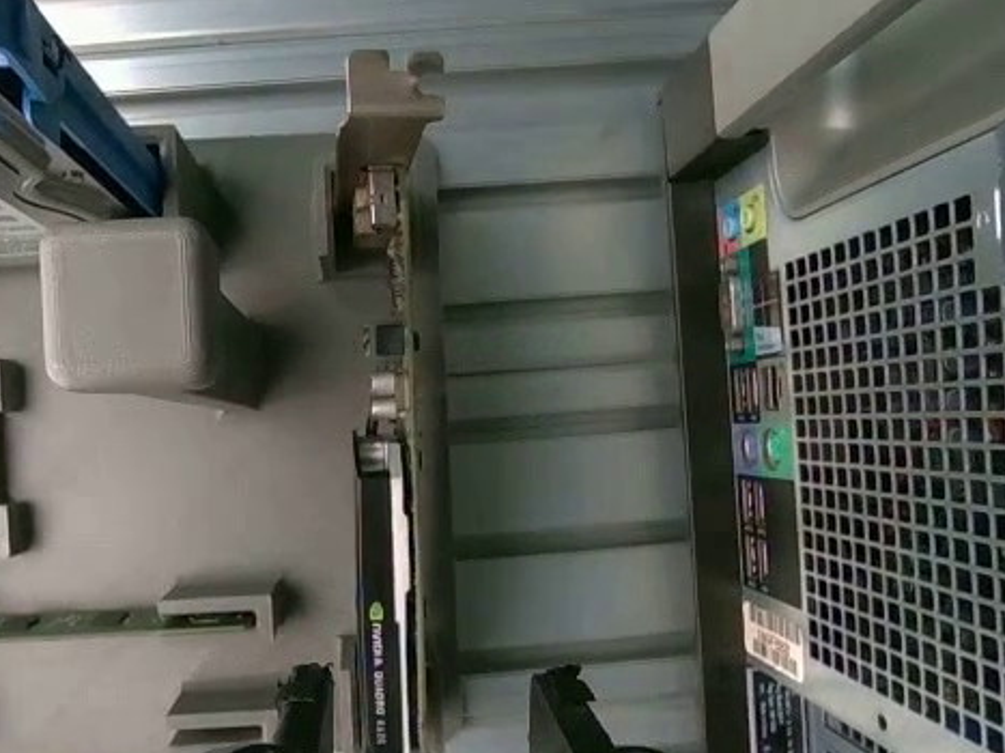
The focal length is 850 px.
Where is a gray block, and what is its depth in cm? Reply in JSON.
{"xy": [140, 321], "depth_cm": 14.4}
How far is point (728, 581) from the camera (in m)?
0.275
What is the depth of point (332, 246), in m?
0.246
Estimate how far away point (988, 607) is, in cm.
16.8
